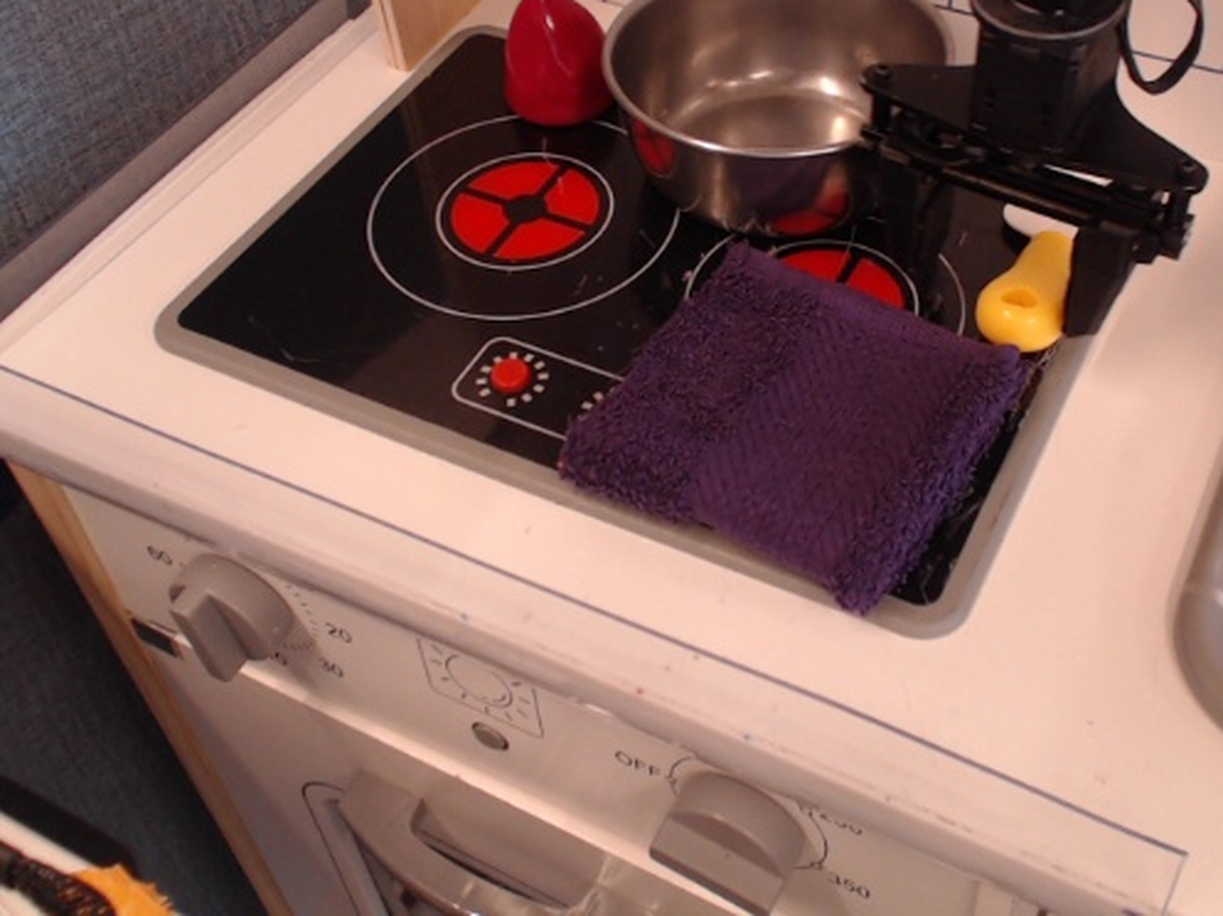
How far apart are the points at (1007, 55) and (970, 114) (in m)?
0.027
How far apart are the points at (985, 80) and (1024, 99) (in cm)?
1.2
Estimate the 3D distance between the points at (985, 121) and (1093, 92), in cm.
3.2
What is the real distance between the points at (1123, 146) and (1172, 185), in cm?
2.0
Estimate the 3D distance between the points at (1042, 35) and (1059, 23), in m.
0.006
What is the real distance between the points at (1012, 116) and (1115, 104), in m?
0.038
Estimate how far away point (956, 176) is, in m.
0.446
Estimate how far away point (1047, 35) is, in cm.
37.9
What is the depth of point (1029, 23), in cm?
38.1
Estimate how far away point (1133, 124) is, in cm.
42.4
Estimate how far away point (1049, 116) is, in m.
0.405
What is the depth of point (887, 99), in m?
0.443
